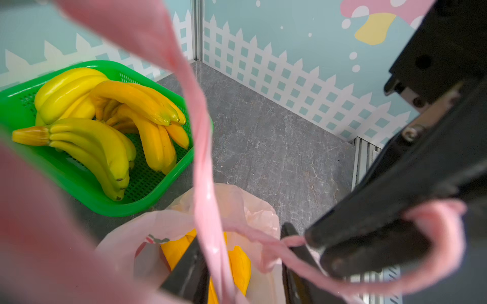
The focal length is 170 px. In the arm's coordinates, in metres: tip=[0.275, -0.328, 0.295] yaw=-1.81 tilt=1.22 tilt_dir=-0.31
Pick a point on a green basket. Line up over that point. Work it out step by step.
Green basket: at (149, 184)
Where the gripper would land: (218, 291)
Gap right in the picture ≈ -0.170 m
Gap up in the picture ≈ 0.172 m
Picture right, in the arm's axes = (cos(yaw), sin(yaw)) = (cos(-1.81), sin(-1.81)) = (-0.237, -0.972)
Picture up, in the arm's axes = (-sin(yaw), cos(yaw)) = (0.972, -0.237)
Move = gap right * picture right + gap up * picture up = -0.170 * (-0.237, -0.972) + 0.172 * (0.972, -0.237) = (0.207, 0.124) m
Target = tip + move = (0.275, -0.328) + (0.207, 0.124) = (0.482, -0.204) m
Length of the move = sqrt(0.207^2 + 0.124^2) = 0.241 m
Lined up already (within 0.02 m)? 0.241 >= 0.02, so no
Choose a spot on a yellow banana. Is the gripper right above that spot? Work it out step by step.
Yellow banana: at (83, 156)
Where the gripper would land: (218, 291)
Gap right in the picture ≈ -0.291 m
Gap up in the picture ≈ 0.192 m
Picture right, in the arm's axes = (cos(yaw), sin(yaw)) = (cos(-1.81), sin(-1.81)) = (-0.237, -0.972)
Picture up, in the arm's axes = (-sin(yaw), cos(yaw)) = (0.972, -0.237)
Move = gap right * picture right + gap up * picture up = -0.291 * (-0.237, -0.972) + 0.192 * (0.972, -0.237) = (0.256, 0.237) m
Target = tip + move = (0.275, -0.328) + (0.256, 0.237) = (0.531, -0.091) m
Length of the move = sqrt(0.256^2 + 0.237^2) = 0.349 m
Lined up (within 0.02 m)? 0.349 >= 0.02, so no
